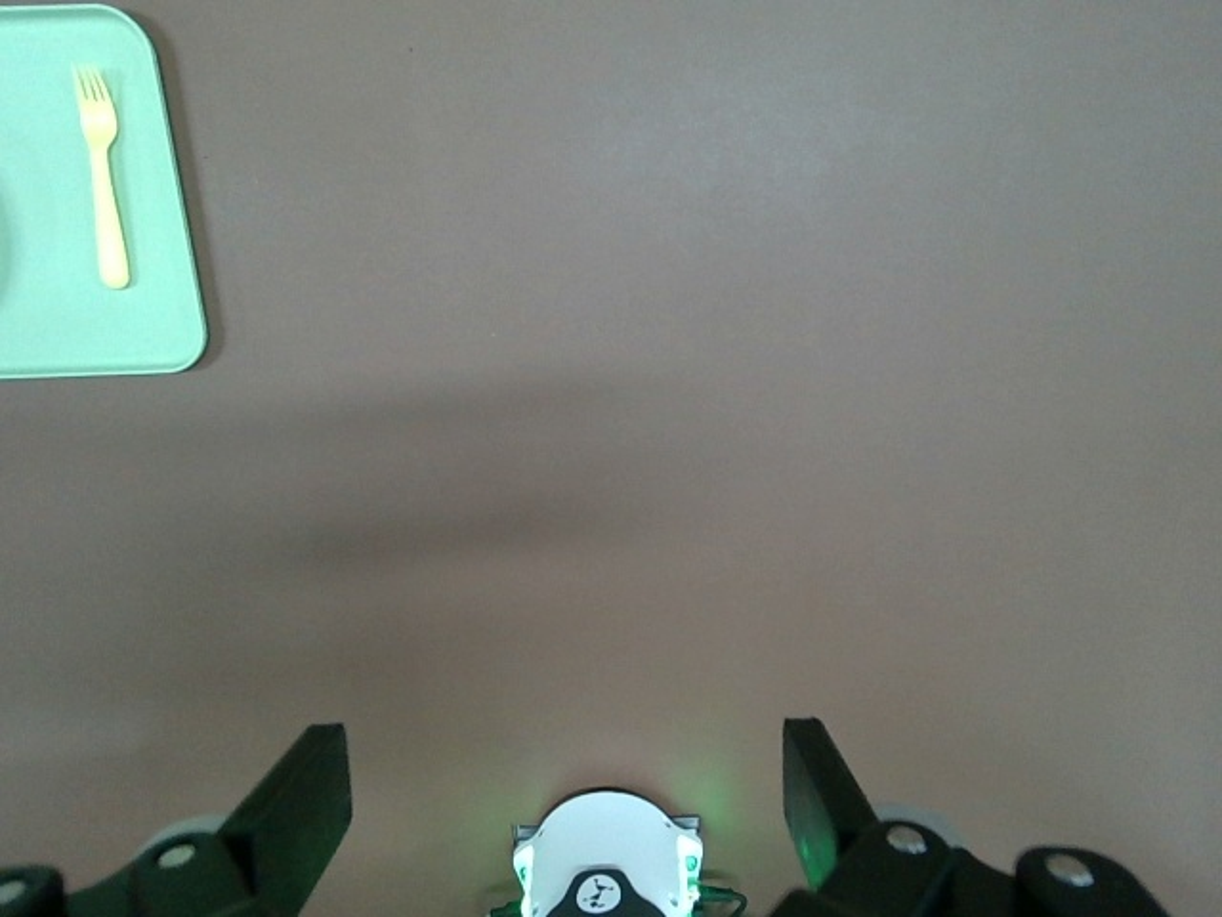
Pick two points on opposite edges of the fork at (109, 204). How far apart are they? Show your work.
Actual size: about 15.9 cm
Edge pixels: (91, 67), (120, 287)
Size in pixels = sqrt((120 - 91)^2 + (287 - 67)^2) = 222 px
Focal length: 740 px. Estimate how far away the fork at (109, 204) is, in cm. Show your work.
Distance = focal length * actual size / size in pixels = 740 * 15.9 / 222 = 53.0 cm
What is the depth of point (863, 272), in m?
0.577
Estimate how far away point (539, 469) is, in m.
0.626
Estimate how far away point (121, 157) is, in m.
0.560
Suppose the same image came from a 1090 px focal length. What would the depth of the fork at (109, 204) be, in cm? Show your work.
Distance = focal length * actual size / size in pixels = 1090 * 15.9 / 222 = 78.1 cm
